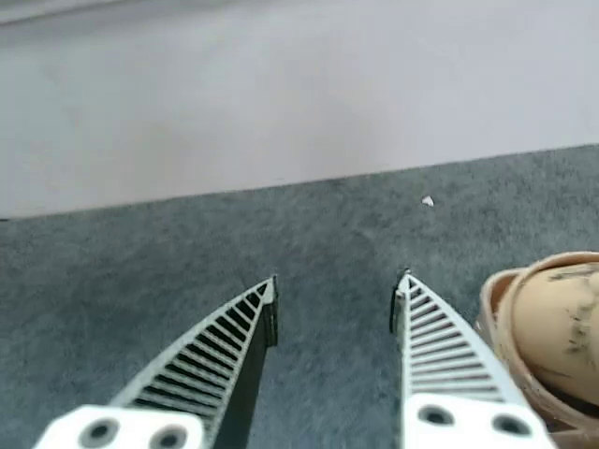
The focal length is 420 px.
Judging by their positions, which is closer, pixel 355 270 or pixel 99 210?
pixel 355 270

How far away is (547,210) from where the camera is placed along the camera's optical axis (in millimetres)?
403

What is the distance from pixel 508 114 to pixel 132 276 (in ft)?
1.331

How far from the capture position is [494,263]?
1.252 ft

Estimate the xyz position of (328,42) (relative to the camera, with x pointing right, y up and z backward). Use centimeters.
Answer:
(2.4, 14.5, -33.8)

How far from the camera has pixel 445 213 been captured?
41.9cm

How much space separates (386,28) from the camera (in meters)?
0.330

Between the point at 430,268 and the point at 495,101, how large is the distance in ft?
0.544

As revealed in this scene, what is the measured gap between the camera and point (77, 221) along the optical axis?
49.5cm

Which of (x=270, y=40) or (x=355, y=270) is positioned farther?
(x=355, y=270)

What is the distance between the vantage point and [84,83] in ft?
1.197

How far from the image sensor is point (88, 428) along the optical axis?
2.89 inches

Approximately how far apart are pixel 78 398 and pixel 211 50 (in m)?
0.323

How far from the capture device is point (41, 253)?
1.564 ft

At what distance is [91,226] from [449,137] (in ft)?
1.327

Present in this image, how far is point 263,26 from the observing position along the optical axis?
0.327 m

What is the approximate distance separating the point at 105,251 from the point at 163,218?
0.231 ft

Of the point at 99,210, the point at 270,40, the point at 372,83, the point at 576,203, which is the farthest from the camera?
the point at 99,210

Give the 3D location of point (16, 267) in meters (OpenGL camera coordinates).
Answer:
(-0.314, -0.047, -0.472)

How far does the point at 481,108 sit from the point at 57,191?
1.494 feet

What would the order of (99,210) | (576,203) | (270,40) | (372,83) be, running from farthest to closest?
(99,210)
(576,203)
(372,83)
(270,40)

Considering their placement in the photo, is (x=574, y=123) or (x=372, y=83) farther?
(x=574, y=123)

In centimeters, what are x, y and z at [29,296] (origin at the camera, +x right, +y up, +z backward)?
(-28.4, -7.5, -44.7)
